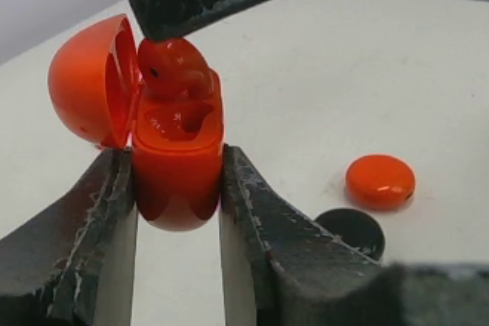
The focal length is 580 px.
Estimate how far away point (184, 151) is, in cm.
12.1
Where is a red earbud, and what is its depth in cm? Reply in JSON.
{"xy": [172, 65], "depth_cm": 13.9}
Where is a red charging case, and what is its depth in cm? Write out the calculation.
Pixel: (104, 102)
Edges: (83, 31), (218, 190)
Span in the image = sqrt((218 - 83)^2 + (190 - 31)^2) = 209 px
Actual span ≈ 4.8 cm
Depth = focal length * actual span / span in the image = 580 * 4.8 / 209 = 13.3 cm
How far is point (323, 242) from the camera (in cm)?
8.6
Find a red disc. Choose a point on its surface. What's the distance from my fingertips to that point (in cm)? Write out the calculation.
Where the fingertips would meet: at (178, 160), depth ≈ 14.9 cm
Red disc: at (380, 181), depth ≈ 41.8 cm
Ahead = object depth - fingertip depth = 41.8 - 14.9 = 26.9 cm
Right of the fingertips ≈ 14.5 cm
Down from the fingertips ≈ 4.8 cm
Straight-line distance = sqrt(ahead^2 + right^2 + down^2) = sqrt(26.9^2 + 14.5^2 + 4.8^2) = 30.9 cm
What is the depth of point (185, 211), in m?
0.128
